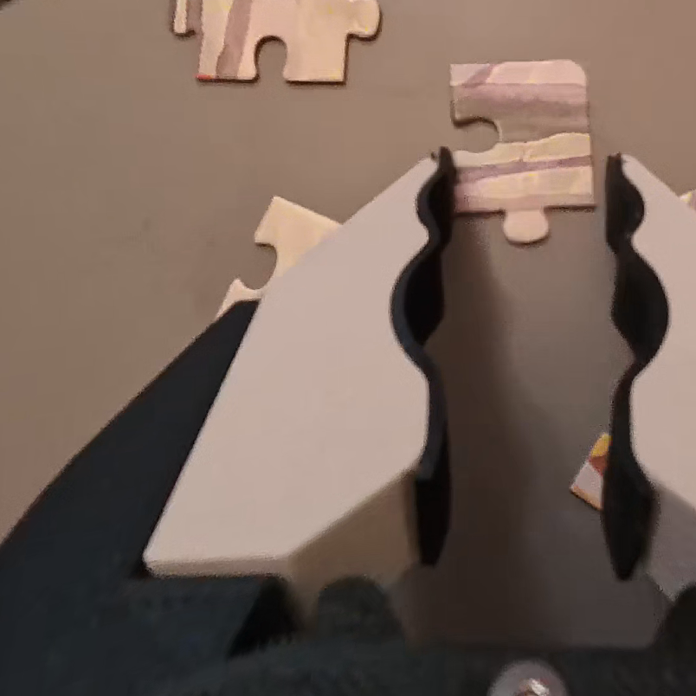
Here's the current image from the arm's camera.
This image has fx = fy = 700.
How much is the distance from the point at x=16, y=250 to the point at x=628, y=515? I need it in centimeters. Looks like 14.9cm.
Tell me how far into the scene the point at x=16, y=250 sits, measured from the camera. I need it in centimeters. Maybe 17.7cm.
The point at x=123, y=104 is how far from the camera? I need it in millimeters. It's about 170mm away.
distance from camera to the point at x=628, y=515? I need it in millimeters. 75mm, roughly.
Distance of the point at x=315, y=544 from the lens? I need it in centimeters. Depth: 7.1cm.
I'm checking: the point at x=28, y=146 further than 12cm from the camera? Yes
